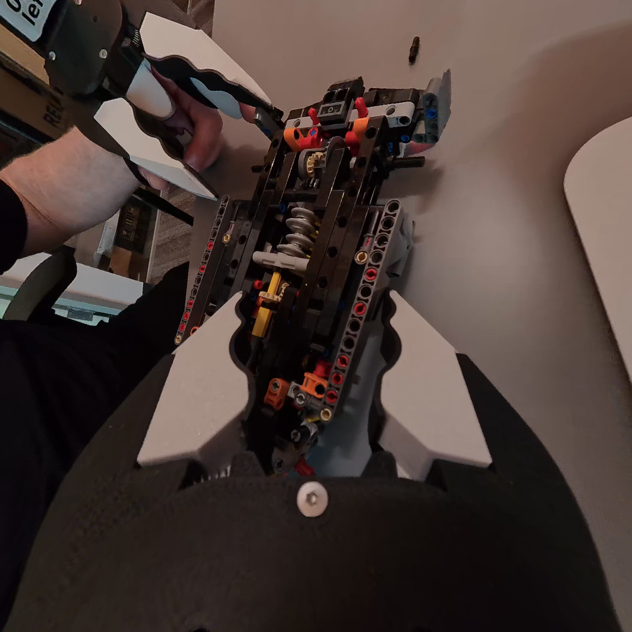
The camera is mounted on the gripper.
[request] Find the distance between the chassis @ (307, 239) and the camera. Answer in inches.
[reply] 5.6 in
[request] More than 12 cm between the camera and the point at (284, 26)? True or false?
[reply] True
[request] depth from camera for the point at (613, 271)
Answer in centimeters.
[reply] 11.9 cm
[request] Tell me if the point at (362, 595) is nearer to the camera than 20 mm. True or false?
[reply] False
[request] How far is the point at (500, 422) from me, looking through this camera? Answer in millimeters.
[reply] 68 mm
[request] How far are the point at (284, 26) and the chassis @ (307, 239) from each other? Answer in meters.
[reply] 0.311 m
